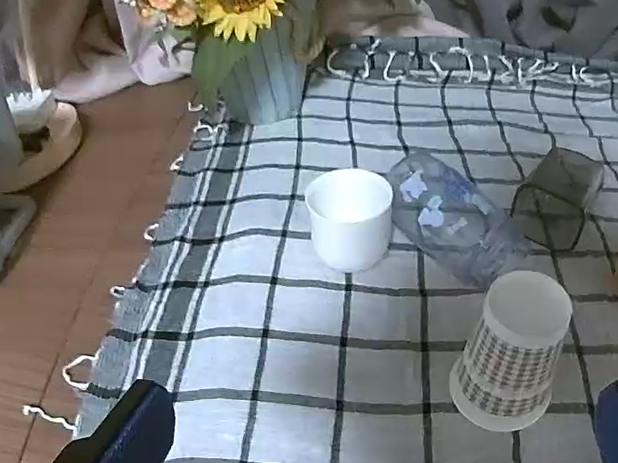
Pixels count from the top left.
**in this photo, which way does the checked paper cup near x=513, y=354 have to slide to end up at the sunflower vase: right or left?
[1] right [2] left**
[2]

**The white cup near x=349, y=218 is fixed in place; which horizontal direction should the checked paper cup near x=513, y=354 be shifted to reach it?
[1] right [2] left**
[2]

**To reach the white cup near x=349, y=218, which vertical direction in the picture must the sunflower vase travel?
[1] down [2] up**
[1]

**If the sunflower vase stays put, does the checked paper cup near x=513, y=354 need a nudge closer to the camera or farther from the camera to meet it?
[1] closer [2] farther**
[2]

